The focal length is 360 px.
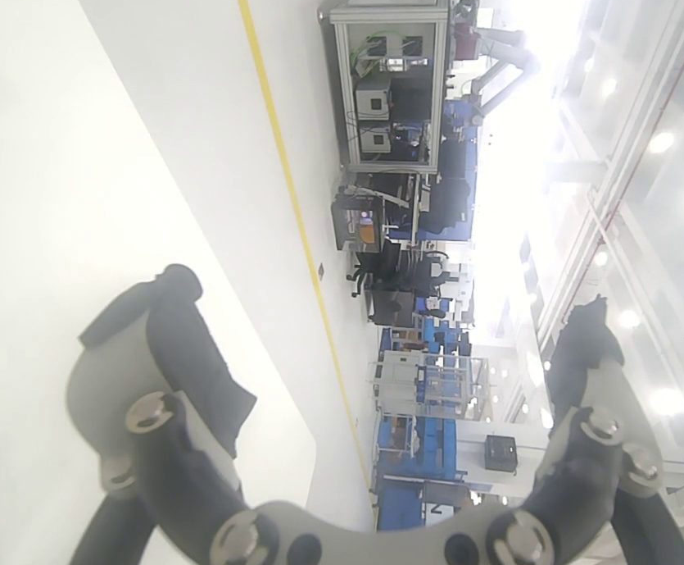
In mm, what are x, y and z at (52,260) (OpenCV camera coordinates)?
(-222, -16, 325)

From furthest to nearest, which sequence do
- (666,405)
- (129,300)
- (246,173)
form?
(666,405) > (246,173) > (129,300)

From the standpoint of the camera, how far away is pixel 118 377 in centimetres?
9.5

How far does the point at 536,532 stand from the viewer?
2.35 inches

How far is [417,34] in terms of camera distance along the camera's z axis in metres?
2.604

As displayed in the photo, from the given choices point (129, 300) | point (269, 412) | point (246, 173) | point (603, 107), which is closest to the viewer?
point (129, 300)

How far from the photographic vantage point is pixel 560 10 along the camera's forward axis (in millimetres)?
5274

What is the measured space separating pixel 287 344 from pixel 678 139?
5.293m

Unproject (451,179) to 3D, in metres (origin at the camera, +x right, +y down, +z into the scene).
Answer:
(1.131, -1.018, 3.552)

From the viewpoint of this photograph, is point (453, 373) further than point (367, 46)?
Yes

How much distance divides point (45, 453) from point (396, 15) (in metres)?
2.964

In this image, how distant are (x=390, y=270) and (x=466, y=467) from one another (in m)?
3.205

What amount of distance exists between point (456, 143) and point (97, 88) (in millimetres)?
3581

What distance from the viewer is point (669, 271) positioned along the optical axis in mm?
4124

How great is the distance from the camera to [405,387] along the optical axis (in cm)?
541.4

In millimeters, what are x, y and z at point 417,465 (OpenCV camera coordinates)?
(1153, 2694, 5177)

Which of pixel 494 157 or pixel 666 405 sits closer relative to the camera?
pixel 666 405

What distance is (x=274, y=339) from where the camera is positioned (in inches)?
88.45

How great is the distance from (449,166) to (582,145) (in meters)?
3.536

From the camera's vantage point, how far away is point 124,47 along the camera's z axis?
3.928ft

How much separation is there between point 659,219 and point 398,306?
3.657 metres

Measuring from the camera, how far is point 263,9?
6.201 ft
